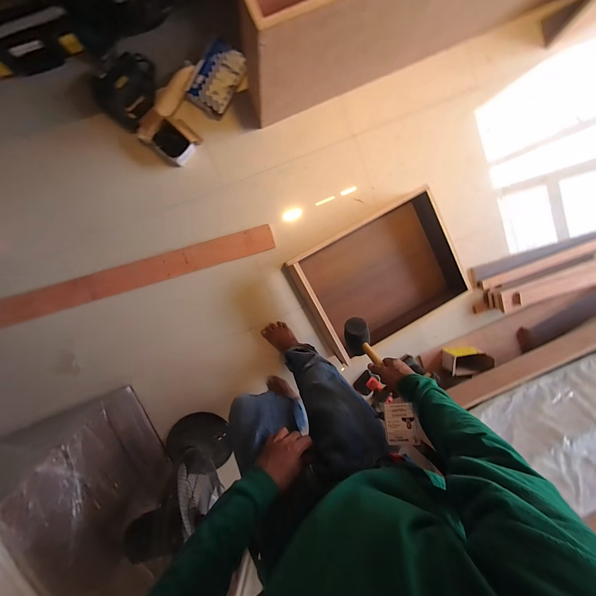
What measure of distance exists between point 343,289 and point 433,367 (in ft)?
1.861

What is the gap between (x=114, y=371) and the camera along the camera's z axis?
117.2 centimetres

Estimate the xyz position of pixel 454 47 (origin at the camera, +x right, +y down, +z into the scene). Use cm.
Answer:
(65.2, -104.5, 112.2)

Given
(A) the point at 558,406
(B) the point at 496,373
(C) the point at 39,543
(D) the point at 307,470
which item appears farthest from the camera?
(B) the point at 496,373

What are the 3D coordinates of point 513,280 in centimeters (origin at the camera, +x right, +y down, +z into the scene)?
(99.0, -7.8, 123.6)

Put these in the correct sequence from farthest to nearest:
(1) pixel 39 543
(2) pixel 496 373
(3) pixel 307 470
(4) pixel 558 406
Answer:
1. (2) pixel 496 373
2. (4) pixel 558 406
3. (1) pixel 39 543
4. (3) pixel 307 470

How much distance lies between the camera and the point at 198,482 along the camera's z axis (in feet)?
3.498

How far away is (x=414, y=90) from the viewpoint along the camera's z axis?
1252mm

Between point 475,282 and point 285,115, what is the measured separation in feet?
3.612

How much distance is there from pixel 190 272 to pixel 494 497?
3.727 feet

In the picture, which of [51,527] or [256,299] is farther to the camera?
[256,299]

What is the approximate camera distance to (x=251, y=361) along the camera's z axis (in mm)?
1262

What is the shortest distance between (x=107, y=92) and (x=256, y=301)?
36.04 inches

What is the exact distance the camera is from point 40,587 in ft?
1.981

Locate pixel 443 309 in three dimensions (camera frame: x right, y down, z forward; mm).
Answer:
(653, 51, 1209)

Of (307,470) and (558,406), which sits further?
(558,406)

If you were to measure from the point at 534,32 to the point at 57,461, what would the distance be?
89.80 inches

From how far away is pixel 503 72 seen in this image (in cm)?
120.2

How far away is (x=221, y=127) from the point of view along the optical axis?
1.050 m

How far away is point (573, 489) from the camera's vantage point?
766 millimetres

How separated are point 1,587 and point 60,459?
25.1 centimetres

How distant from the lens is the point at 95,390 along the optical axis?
116.7 cm

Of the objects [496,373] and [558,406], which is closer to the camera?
[558,406]
